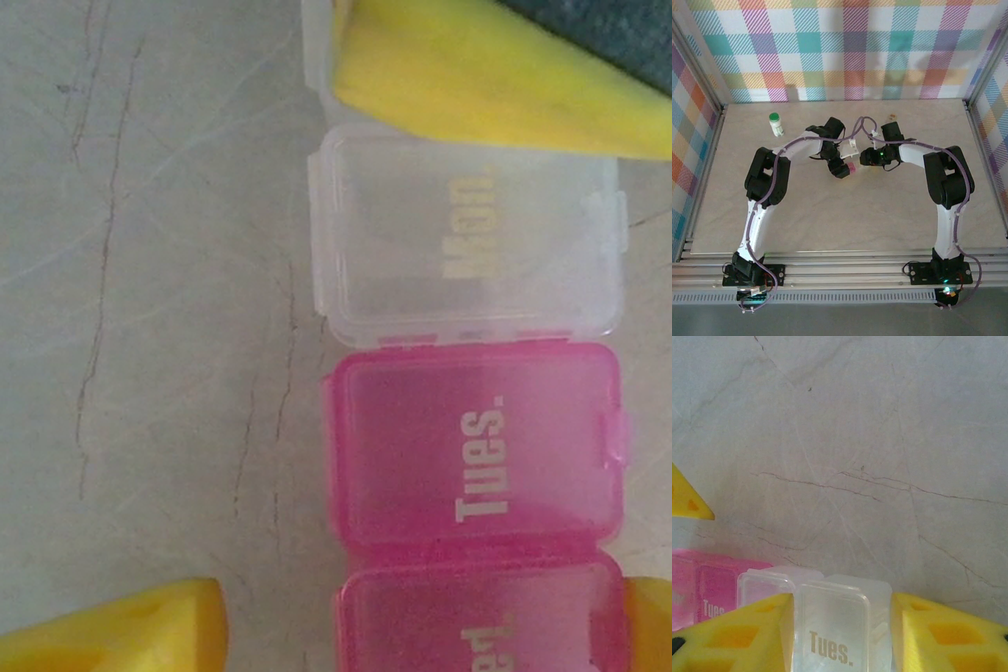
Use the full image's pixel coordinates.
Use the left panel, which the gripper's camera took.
distance, fingertips to the pill box at pixel x=471, y=471 - 3 centimeters
